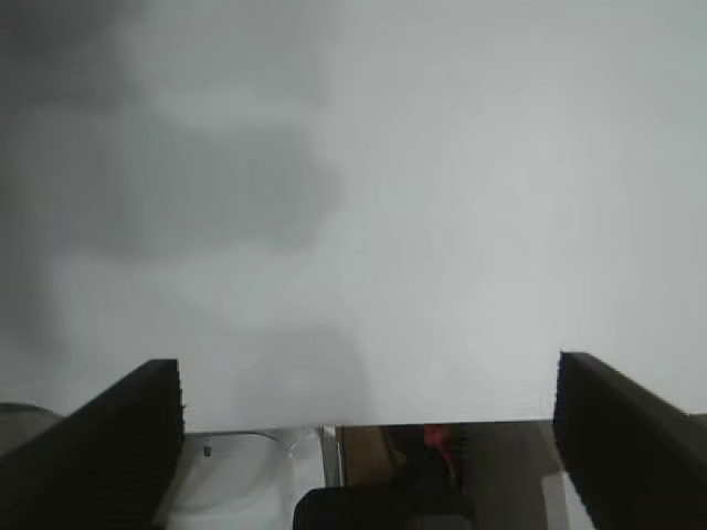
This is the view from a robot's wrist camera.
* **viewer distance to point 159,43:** 26.2 centimeters
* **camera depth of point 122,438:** 9.7 centimeters
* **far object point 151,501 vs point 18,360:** point 18,360
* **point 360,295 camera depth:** 29.7 centimeters
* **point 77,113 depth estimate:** 27.0 centimeters
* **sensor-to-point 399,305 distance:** 29.9 centimeters
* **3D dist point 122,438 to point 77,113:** 21.9 centimeters
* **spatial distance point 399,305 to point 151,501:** 20.1 centimeters
